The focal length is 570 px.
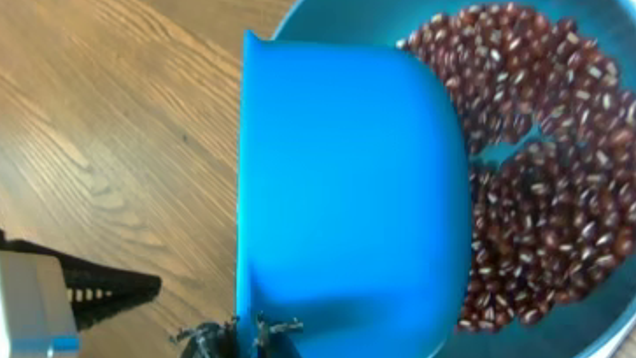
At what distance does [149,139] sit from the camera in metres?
0.471

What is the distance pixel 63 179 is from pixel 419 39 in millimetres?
432

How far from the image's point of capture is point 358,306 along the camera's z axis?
0.109 m

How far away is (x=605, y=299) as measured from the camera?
8.02 inches

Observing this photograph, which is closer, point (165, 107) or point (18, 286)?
point (18, 286)

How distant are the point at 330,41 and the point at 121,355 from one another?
36.8 centimetres

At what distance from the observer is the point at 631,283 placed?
19.3cm

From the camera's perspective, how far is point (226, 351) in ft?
0.263

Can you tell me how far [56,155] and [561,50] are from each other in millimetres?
502

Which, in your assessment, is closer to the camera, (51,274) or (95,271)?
(51,274)

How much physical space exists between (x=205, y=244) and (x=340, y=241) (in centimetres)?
33.3

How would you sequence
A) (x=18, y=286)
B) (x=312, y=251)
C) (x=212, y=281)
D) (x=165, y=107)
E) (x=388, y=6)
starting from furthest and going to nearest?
(x=165, y=107)
(x=212, y=281)
(x=388, y=6)
(x=18, y=286)
(x=312, y=251)

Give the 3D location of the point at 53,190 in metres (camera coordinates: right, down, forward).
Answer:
(-0.279, 0.012, 0.574)

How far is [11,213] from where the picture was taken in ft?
2.076

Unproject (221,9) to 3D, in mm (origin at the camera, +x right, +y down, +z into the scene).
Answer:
(-73, -128, 419)

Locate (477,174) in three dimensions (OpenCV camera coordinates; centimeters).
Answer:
(6.7, -0.2, 25.1)

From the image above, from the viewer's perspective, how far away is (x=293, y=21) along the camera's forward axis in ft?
0.803

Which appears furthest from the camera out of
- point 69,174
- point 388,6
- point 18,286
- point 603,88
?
point 69,174

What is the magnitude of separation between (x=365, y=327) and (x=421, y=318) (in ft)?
0.037

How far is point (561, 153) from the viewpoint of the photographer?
0.229m

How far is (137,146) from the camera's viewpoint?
0.482 meters

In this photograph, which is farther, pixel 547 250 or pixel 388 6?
pixel 388 6
